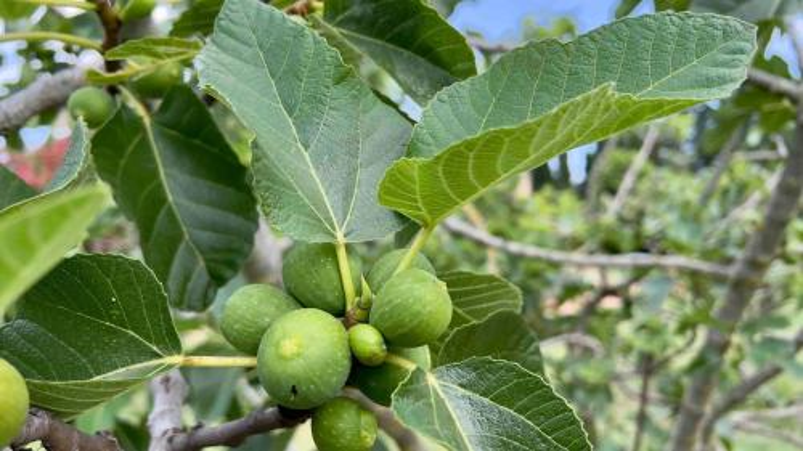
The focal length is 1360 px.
Set the gripper width for the unripe fig located at <304, 358>: how wide is it? I need it in mm. -> 33
wondering how long the green leaf located at <562, 103> is
I need it in mm. -> 137
In terms of distance to the camera, which is greater: the green leaf located at <562, 103> or the twig located at <588, 257>? -> twig
How far from the camera would you say the unripe fig located at <304, 358> is? I need it in mm. -> 437
